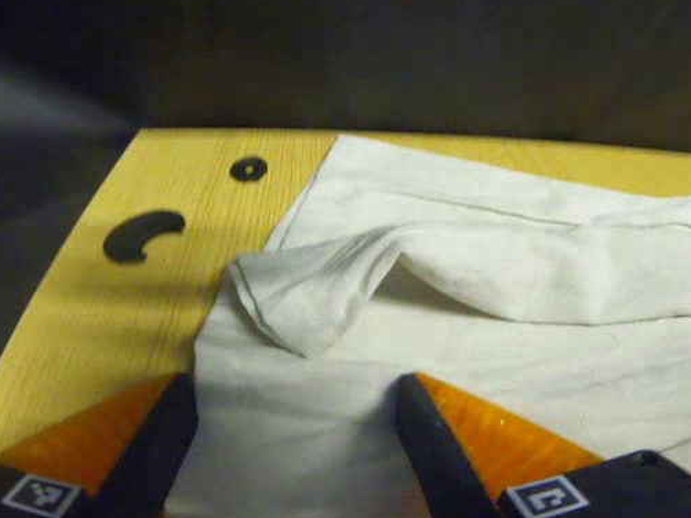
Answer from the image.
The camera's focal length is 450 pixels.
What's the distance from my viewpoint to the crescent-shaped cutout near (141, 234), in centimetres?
22
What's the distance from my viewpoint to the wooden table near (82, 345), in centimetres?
18
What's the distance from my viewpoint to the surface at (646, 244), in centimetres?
20
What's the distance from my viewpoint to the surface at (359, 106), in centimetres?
27
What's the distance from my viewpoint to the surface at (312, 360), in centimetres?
17
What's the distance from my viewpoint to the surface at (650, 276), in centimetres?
19
